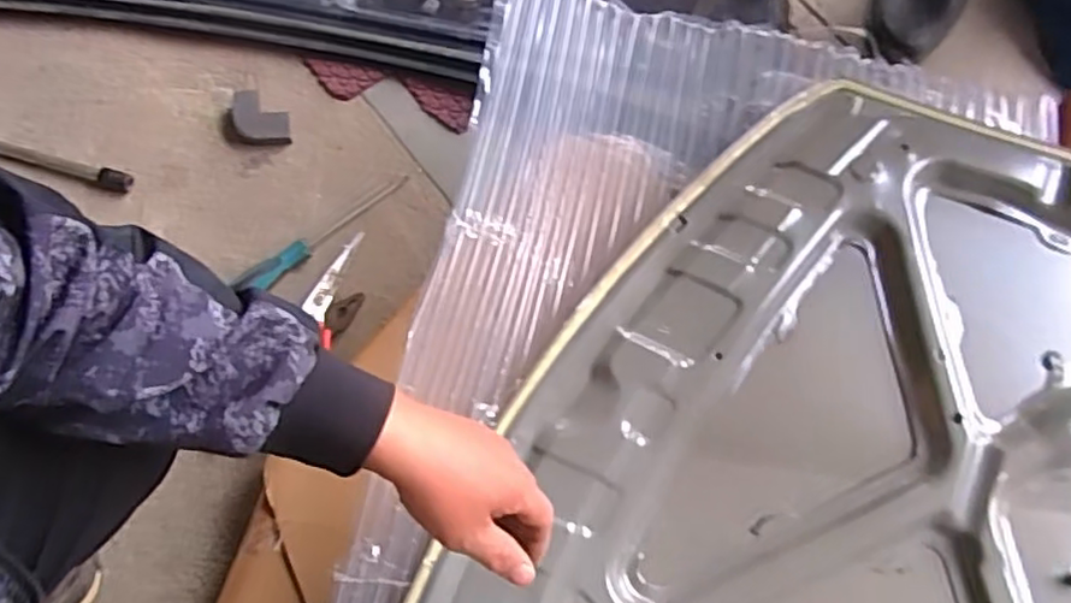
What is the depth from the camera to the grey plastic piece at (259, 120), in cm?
96.9
